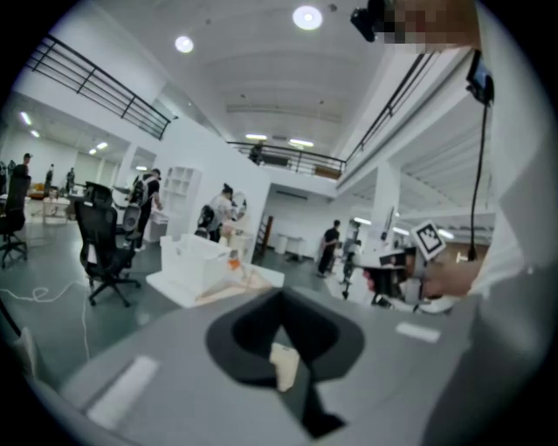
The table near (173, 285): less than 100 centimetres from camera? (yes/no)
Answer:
yes
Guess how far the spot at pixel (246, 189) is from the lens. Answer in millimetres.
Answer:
The distance between the lens and the spot at pixel (246, 189) is 2630 millimetres.
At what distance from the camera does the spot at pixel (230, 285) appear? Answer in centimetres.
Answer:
Looking through the camera, the spot at pixel (230, 285) is about 72 centimetres away.
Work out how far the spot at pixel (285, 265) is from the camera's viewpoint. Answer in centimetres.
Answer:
The range from the camera to the spot at pixel (285, 265) is 363 centimetres.
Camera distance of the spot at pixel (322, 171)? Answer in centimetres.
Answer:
From where the picture was taken, the spot at pixel (322, 171) is about 395 centimetres away.
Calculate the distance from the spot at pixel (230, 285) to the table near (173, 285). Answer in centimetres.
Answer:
The direct distance between the spot at pixel (230, 285) and the table near (173, 285) works out to 32 centimetres.
